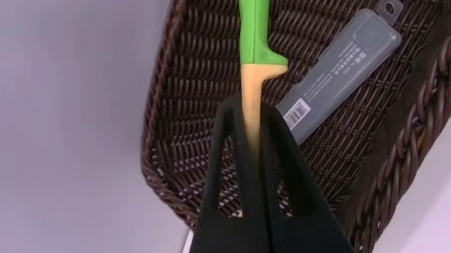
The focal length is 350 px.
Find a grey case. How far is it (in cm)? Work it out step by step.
Location: (340, 67)
Endpoints: (318, 58), (354, 90)
Size in pixels = sqrt((354 - 318)^2 + (90 - 58)^2) = 48 px
Real size ≈ 3.6 cm
Depth = focal length * real size / size in pixels = 350 * 3.6 / 48 = 26.2 cm
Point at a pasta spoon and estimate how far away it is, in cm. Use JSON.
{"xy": [254, 5], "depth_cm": 10.8}
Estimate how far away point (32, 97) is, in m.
0.235
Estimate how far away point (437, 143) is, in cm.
24.7
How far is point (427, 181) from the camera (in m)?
0.254
